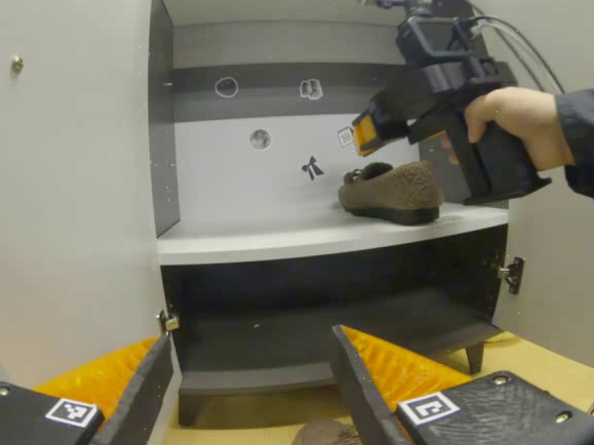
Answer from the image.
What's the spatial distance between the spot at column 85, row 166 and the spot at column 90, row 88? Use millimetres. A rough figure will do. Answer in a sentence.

As the crow flies, the spot at column 85, row 166 to the spot at column 90, row 88 is 64 mm.

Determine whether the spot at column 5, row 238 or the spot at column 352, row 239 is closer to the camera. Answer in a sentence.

Comparing the spot at column 5, row 238 with the spot at column 352, row 239, the nearer to the camera is the spot at column 5, row 238.

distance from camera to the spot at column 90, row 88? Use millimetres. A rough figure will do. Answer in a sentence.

The range from the camera to the spot at column 90, row 88 is 174 mm.

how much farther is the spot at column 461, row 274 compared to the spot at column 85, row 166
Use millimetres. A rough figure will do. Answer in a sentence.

In this image, the spot at column 461, row 274 is behind the spot at column 85, row 166 by roughly 361 mm.

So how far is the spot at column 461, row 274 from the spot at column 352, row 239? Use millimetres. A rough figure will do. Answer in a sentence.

The Euclidean distance from the spot at column 461, row 274 to the spot at column 352, row 239 measures 314 mm.

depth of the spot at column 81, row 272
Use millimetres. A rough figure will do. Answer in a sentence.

Relative to the camera, the spot at column 81, row 272 sits at a depth of 168 mm.

